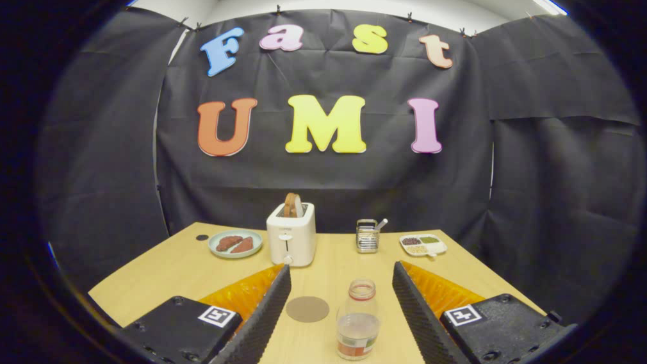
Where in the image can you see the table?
[155,273]

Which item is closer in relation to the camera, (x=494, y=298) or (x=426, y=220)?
(x=494, y=298)

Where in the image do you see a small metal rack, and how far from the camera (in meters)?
(368, 236), 0.634 meters

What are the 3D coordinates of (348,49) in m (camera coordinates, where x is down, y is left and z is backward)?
(-0.763, -0.109, -0.850)

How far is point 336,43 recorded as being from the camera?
0.845 m

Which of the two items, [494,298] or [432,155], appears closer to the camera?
[494,298]

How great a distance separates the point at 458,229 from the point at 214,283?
1.097 meters

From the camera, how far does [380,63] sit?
0.855m

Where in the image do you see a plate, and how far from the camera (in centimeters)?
(236, 244), 66.2 centimeters

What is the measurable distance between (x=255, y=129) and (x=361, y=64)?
2.020 ft

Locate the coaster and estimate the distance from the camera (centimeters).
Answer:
(307,309), 35.7 centimeters

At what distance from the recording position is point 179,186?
2.992 feet

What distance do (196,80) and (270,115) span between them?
56.0 centimetres

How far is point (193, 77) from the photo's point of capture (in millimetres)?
865

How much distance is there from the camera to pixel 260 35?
2.776ft

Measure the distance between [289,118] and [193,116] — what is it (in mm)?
522

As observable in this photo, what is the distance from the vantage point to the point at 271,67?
0.861 metres

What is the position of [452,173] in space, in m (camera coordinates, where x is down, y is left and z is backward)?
(-0.051, -0.622, -0.881)

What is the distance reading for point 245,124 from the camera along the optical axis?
881mm

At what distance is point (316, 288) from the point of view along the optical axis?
434 millimetres

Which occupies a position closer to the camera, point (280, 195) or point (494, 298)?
point (494, 298)

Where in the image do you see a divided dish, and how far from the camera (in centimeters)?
[423, 244], 64.2 centimeters

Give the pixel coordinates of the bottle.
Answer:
(358, 319)
